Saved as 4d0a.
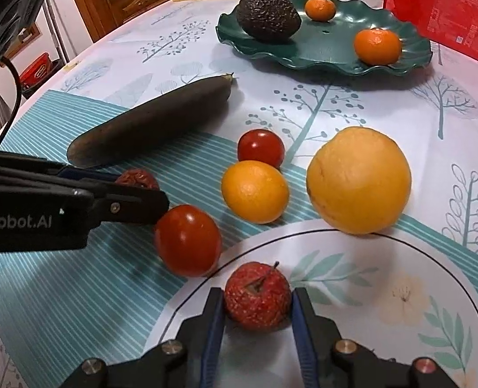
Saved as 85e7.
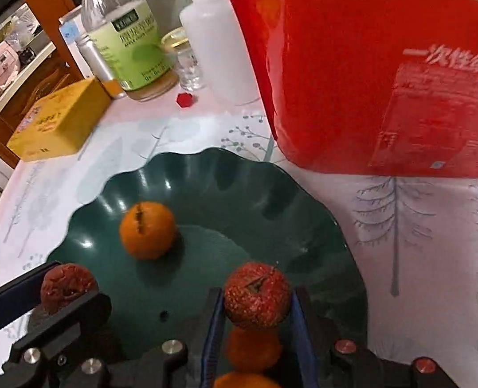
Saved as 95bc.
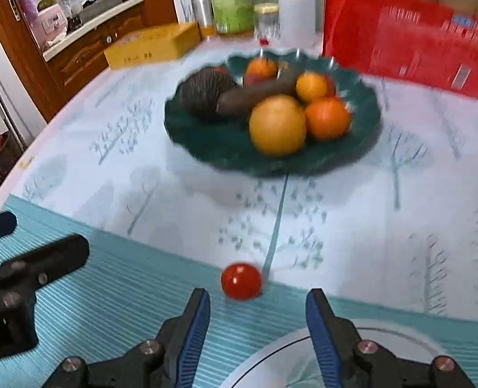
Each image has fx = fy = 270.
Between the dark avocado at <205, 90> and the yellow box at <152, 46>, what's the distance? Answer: Roughly 27.4 centimeters in a straight line.
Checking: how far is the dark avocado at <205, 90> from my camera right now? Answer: Roughly 25.3 centimeters from the viewpoint.
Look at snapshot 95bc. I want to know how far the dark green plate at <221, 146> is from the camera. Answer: About 26.2 centimeters.
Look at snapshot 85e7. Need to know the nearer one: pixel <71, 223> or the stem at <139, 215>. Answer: Should be the stem at <139, 215>.
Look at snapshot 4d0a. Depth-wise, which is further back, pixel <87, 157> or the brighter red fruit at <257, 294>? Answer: My answer is pixel <87, 157>.
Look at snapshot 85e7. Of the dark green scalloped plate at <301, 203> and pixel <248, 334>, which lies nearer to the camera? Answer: Pixel <248, 334>, it seems.
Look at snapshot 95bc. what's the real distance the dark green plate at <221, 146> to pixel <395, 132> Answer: They're about 18.9 centimeters apart.
